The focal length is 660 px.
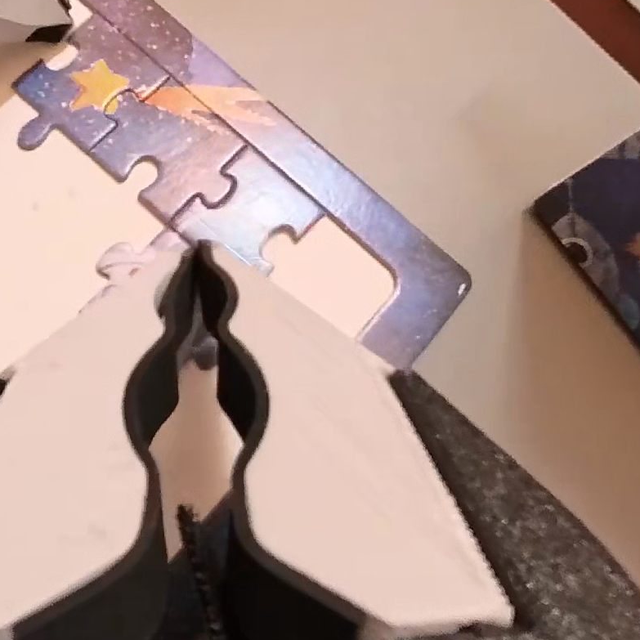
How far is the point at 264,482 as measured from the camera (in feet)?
0.257

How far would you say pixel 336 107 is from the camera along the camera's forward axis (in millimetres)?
184

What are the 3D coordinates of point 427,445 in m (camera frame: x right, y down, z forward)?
(0.013, 0.016, 0.087)

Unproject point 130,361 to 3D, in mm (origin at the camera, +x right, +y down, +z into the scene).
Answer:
(-29, 6, 94)

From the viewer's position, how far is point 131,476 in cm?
7.6

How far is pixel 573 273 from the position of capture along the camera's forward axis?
19.4cm

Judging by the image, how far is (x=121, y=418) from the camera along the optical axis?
0.084 meters

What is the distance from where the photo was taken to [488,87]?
0.200 meters

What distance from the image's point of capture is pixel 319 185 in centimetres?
17.7

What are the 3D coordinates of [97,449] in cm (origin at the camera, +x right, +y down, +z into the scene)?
(-2.8, 1.6, 7.9)

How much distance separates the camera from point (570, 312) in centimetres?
19.1

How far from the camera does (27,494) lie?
72 mm
